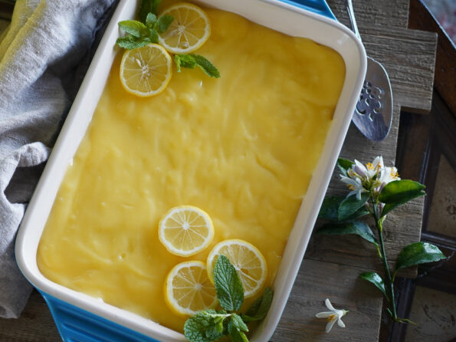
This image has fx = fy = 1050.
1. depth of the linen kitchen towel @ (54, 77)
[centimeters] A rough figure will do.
112 centimeters
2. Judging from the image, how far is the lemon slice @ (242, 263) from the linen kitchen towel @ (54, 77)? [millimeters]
281 millimeters
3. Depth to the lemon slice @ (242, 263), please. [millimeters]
1043 millimeters
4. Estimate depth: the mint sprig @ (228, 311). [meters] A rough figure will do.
1.02 meters
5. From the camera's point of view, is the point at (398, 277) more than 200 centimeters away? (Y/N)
N
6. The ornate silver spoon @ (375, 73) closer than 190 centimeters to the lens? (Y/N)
Y
